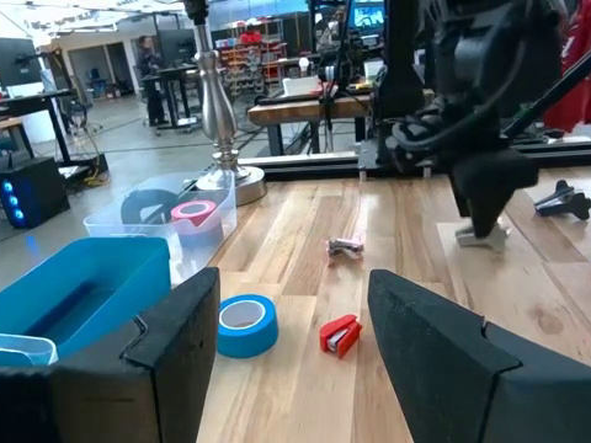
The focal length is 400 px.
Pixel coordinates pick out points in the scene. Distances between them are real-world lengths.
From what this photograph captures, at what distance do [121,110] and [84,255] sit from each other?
19.152 feet

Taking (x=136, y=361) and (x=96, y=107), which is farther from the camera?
(x=96, y=107)

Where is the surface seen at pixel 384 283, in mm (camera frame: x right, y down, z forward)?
(21, 15, 98)

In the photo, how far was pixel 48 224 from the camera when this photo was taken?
324.6 centimetres

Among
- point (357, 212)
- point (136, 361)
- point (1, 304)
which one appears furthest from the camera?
point (357, 212)

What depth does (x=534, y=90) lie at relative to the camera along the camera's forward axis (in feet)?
1.102

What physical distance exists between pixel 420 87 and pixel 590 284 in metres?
0.383

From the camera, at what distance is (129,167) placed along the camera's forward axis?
182.68 inches

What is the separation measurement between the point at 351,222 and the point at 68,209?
368.1 centimetres

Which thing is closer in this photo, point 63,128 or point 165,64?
point 63,128

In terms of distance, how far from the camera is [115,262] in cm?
45.5

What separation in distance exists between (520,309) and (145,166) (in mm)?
4734

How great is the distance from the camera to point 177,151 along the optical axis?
16.535 feet

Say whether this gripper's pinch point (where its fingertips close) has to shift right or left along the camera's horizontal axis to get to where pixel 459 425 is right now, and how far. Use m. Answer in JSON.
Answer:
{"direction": "right", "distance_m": 0.027}

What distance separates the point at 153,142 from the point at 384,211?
17.110ft

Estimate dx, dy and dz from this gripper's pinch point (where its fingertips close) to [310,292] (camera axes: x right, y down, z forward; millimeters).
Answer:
(16, 57, 326)

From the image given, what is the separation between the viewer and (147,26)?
4.946m

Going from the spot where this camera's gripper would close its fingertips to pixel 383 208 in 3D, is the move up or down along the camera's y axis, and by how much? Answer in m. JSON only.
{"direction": "up", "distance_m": 0.040}

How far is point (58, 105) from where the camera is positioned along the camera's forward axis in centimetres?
377.4

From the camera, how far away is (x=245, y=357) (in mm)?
350

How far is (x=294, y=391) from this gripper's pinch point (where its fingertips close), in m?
0.233

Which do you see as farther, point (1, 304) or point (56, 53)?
point (56, 53)

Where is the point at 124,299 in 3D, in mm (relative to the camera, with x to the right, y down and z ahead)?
(-153, 70, 344)

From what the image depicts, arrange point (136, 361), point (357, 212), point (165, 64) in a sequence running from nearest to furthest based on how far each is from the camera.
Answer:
point (136, 361) < point (357, 212) < point (165, 64)

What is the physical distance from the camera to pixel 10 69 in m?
3.299

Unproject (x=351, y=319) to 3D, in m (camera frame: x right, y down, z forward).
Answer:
(0.049, 0.088, 0.361)
